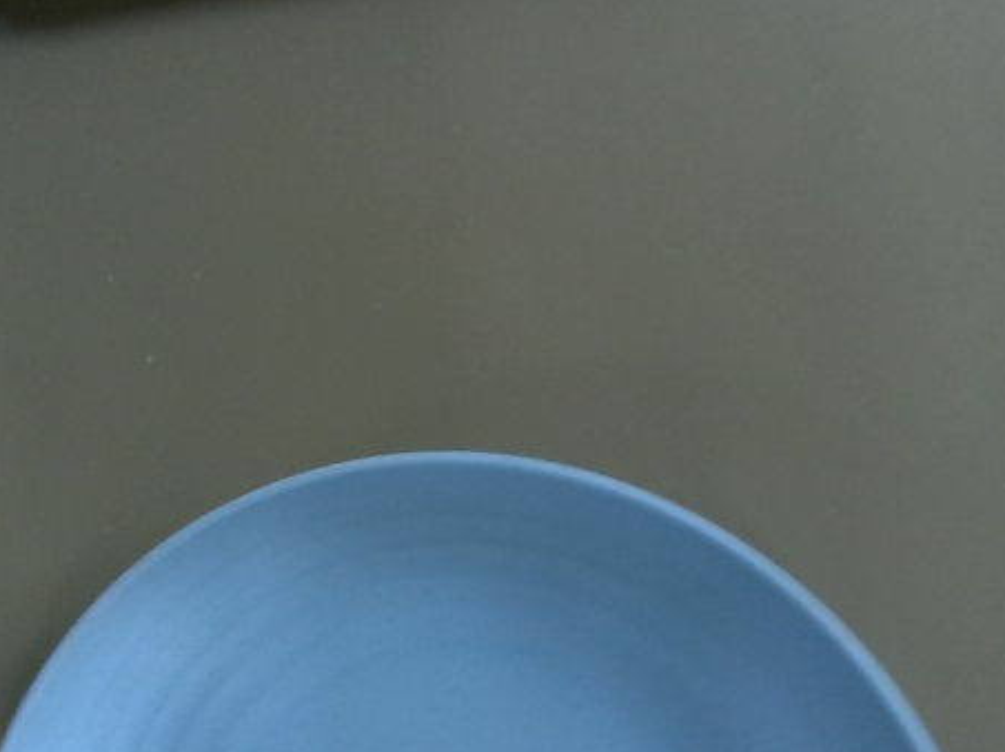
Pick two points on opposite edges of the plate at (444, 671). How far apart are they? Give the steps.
Real span ≈ 18.7 cm
Edge pixels: (27, 695), (901, 695)
Span in the image = 901 - 27 = 874 px
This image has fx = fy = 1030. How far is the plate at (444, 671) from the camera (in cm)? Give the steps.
Distance from the camera = focal length * real span / span in the image = 1030 * 18.7 / 874 = 22.0 cm
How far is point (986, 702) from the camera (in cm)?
22.4
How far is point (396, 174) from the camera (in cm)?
25.2
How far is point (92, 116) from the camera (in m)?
0.267
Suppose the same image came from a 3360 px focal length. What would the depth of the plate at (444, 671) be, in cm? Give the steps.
Distance from the camera = focal length * real span / span in the image = 3360 * 18.7 / 874 = 71.9 cm
